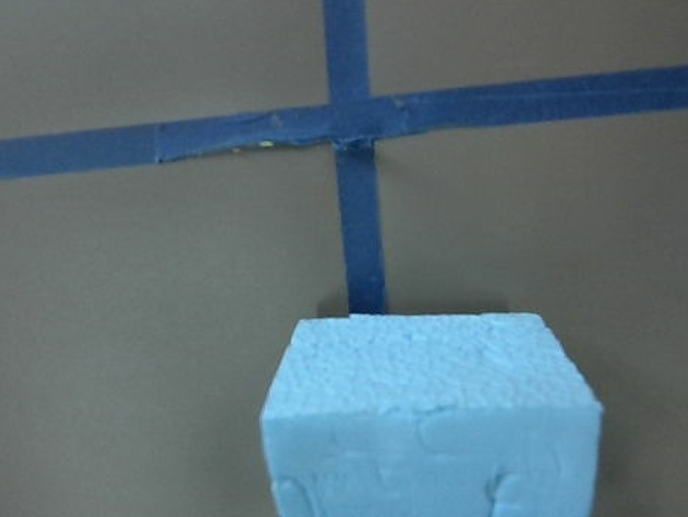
the spot at (99, 32) depth from viewpoint: 18 centimetres.
the spot at (664, 461) camera distance: 18 centimetres.
estimated depth of the spot at (293, 369): 14 centimetres.
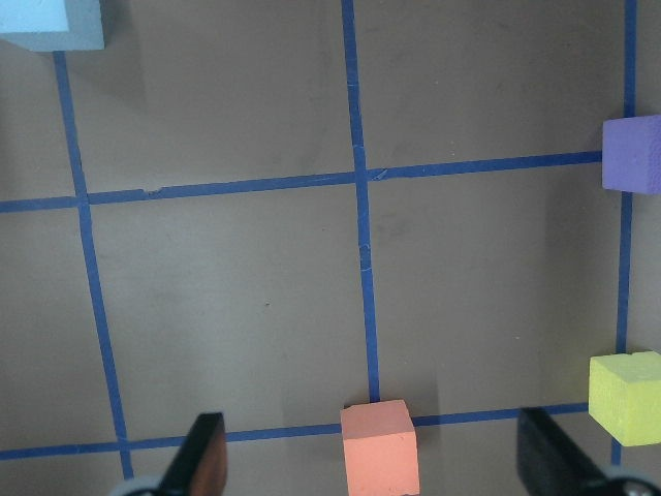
the spot at (150, 415) depth from viewpoint: 46 centimetres.
the spot at (55, 301) camera distance: 44 centimetres.
estimated depth of the spot at (75, 224): 42 centimetres.
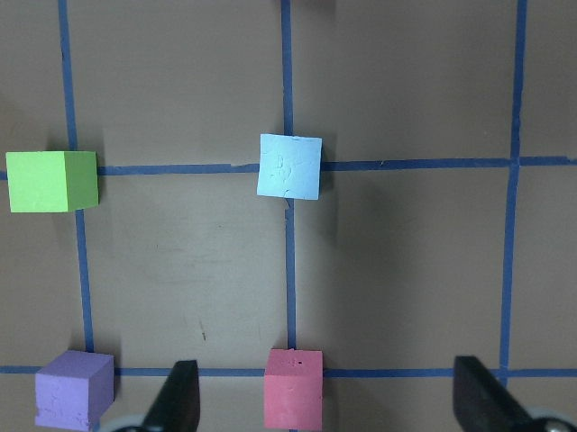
the spot at (71, 158) depth from viewpoint: 42 centimetres.
the spot at (373, 361) camera distance: 48 centimetres.
estimated depth of the spot at (87, 67): 45 centimetres.
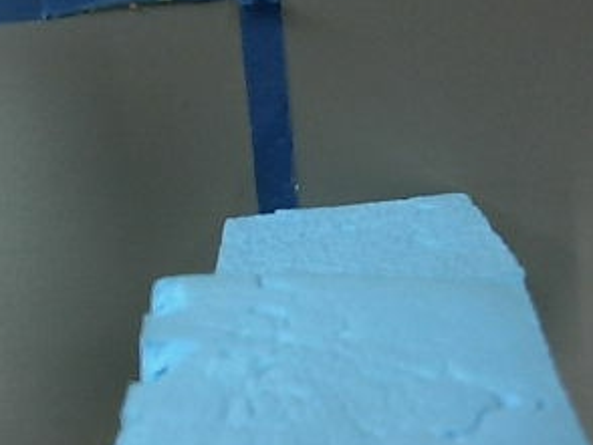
the spot at (351, 391) depth from viewpoint: 13 centimetres.
the spot at (178, 73) camera distance: 22 centimetres.
estimated depth of the spot at (420, 111): 22 centimetres.
